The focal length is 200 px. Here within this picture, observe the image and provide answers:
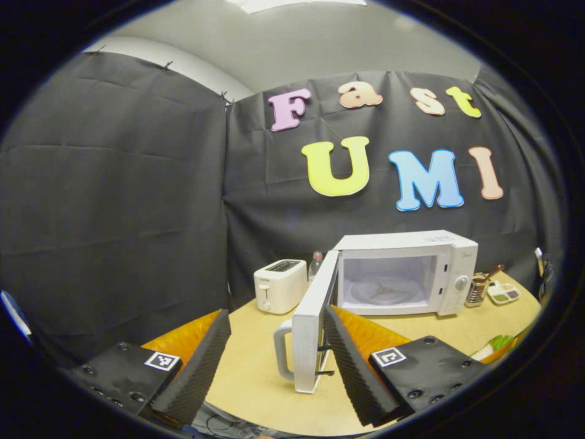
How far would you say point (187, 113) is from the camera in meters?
0.866

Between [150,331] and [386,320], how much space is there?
957 mm

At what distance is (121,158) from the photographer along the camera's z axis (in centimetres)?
54.5

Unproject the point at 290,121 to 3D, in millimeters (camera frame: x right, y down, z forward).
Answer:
(5, -672, 1035)

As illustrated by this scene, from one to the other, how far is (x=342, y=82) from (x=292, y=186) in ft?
2.864

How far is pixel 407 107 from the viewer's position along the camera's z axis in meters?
0.779

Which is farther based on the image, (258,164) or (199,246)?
(258,164)

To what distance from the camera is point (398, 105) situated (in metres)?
0.796

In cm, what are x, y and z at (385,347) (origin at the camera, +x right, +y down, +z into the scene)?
(5.2, 7.6, 7.3)

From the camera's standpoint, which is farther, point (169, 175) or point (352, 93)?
point (352, 93)

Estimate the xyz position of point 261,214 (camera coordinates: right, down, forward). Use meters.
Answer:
(-0.163, -0.028, 1.023)

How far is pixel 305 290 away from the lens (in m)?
0.751

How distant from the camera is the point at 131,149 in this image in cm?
58.7

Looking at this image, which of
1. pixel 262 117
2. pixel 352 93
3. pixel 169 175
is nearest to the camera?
pixel 169 175

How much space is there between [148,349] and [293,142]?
3.660 ft

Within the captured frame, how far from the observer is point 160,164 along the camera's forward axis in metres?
0.728

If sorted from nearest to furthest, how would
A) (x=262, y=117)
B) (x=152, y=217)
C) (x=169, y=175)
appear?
(x=152, y=217)
(x=169, y=175)
(x=262, y=117)

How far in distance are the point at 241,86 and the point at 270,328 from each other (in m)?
2.881

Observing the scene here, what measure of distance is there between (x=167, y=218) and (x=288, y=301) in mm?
657

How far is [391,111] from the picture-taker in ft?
2.676

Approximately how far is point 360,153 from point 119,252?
1.195 m

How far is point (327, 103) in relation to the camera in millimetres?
951
